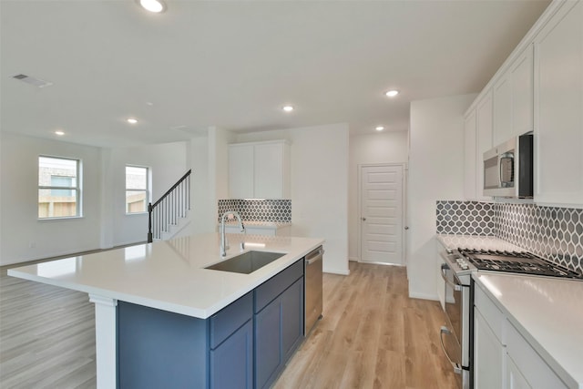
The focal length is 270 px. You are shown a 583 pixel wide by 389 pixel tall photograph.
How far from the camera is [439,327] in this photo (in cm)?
284

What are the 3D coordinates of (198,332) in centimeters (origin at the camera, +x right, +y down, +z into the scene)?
(-45, 67, 129)

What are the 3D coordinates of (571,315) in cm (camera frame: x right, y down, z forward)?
(118, 51, 113)

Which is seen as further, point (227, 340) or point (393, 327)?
point (393, 327)

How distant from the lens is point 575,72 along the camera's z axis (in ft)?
4.16

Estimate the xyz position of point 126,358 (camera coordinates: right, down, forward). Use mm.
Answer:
(-929, 921, 1500)

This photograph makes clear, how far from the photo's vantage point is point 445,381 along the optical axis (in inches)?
79.6

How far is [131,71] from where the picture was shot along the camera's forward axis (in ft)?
9.00

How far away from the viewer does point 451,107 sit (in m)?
3.44

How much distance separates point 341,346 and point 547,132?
2245mm

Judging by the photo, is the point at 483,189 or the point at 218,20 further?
the point at 483,189

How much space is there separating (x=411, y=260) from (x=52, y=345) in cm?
408

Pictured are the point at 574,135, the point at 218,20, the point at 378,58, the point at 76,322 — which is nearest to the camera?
the point at 574,135

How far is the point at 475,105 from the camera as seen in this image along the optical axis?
284cm

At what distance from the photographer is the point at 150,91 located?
3.29m

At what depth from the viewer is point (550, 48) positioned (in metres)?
1.47

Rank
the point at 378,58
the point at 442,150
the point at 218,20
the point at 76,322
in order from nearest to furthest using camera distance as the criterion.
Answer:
1. the point at 218,20
2. the point at 378,58
3. the point at 76,322
4. the point at 442,150

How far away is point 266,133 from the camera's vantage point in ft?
17.4

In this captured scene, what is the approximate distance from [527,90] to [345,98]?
2080 mm

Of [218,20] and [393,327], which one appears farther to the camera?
[393,327]

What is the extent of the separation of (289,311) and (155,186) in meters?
7.46

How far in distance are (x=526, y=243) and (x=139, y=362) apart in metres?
3.19

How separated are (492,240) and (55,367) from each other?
14.4ft
